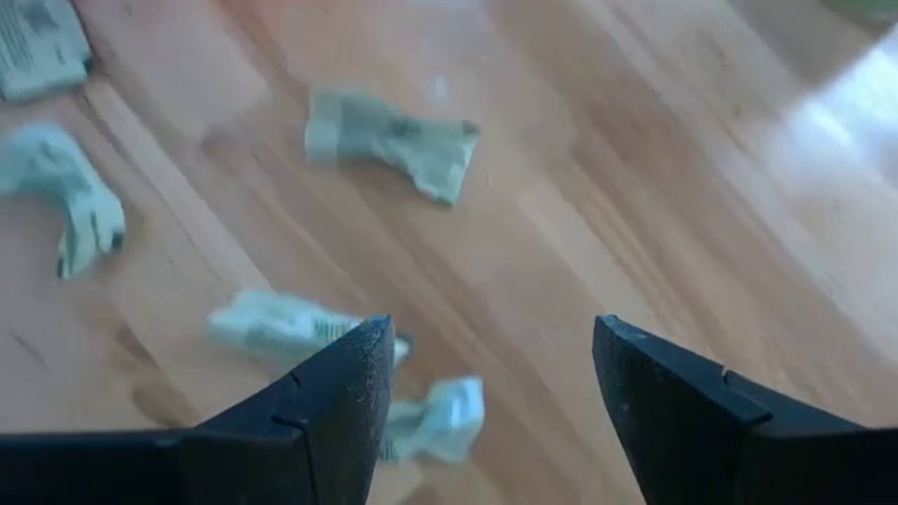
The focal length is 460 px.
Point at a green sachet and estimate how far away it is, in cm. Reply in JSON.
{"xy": [359, 131], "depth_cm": 16.2}
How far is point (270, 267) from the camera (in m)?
0.160
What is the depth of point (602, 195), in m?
0.178
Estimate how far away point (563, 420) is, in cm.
16.4
